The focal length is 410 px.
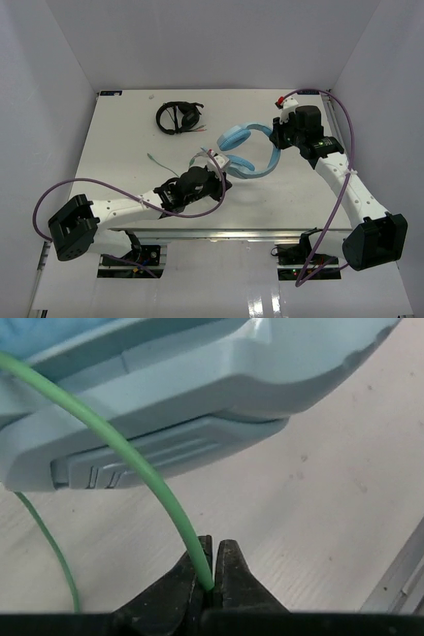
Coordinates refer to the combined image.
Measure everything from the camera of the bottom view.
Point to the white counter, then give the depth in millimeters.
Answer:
(343,499), 318 millimeters

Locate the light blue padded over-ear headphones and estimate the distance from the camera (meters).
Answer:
(158, 345), 0.095 meters

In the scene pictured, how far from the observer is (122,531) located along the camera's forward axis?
0.913 feet

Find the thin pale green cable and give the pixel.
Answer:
(142, 467)

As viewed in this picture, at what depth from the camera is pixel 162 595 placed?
3.59 inches

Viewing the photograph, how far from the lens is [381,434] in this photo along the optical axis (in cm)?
34.7

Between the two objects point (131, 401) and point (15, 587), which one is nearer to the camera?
point (131, 401)

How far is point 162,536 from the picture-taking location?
282 millimetres

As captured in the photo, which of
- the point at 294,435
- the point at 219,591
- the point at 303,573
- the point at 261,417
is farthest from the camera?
the point at 294,435

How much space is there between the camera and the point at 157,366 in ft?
0.309

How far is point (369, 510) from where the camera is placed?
32.0 cm

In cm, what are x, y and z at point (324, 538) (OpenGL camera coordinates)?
(8.6, -4.7, -30.4)

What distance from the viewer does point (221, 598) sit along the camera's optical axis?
89 millimetres

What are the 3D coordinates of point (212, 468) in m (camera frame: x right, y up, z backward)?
(0.000, 0.006, -0.306)

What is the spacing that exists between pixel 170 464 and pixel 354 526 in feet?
0.744

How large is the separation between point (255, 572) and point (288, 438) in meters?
0.112

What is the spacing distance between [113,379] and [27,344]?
0.061ft

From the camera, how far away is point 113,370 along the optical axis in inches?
3.77

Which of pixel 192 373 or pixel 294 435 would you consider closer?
pixel 192 373

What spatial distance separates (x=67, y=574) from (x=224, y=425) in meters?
0.191
